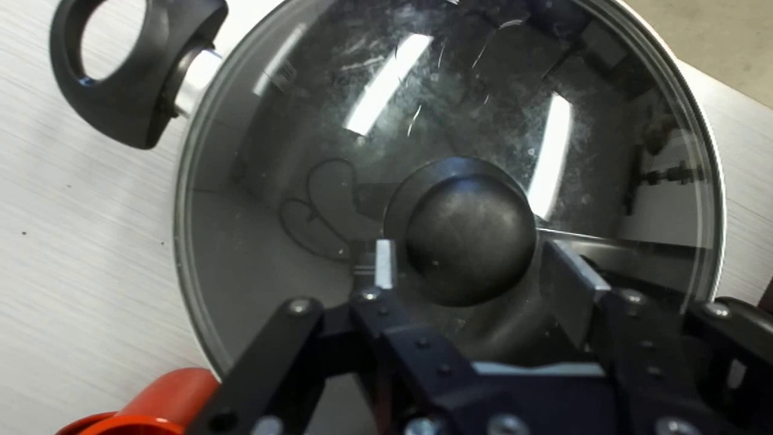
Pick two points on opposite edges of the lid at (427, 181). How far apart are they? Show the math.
Physical span ≈ 24.5 cm
Edge pixels: (178, 188), (719, 173)
Apparent span = √((719 − 178)² + (188 − 173)²) = 541 px
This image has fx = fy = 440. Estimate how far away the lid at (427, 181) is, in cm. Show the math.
Depth = focal length × physical span ÷ apparent span = 440 × 24.5 ÷ 541 = 19.9 cm
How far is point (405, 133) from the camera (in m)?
0.20
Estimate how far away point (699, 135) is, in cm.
20.2
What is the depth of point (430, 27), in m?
0.19
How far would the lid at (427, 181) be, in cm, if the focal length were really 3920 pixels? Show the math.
Depth = focal length × physical span ÷ apparent span = 3920 × 24.5 ÷ 541 = 177.5 cm
